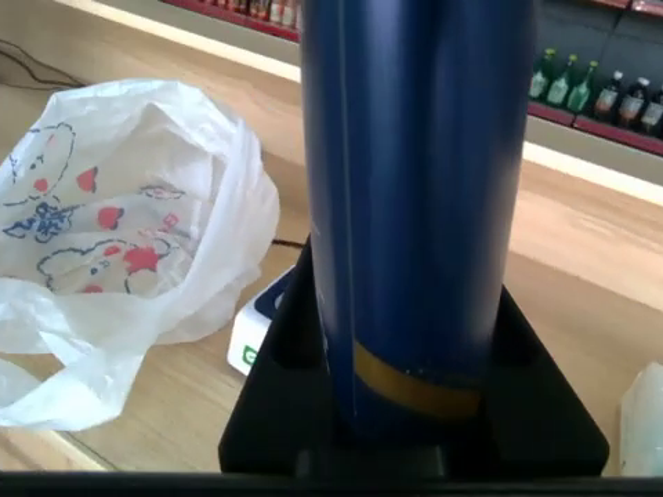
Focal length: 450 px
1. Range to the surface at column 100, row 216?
Close to 0.460 m.
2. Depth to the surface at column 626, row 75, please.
1.830 m, roughly.
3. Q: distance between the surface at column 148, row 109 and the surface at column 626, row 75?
About 2.080 m, straight-line.
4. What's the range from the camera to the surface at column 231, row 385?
The camera is 0.338 m from the surface at column 231, row 385.
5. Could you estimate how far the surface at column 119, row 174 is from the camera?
Roughly 0.469 m from the viewpoint.
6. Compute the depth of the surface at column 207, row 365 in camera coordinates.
I'd say 0.353 m.
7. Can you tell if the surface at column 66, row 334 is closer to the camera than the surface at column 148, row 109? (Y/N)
Y.
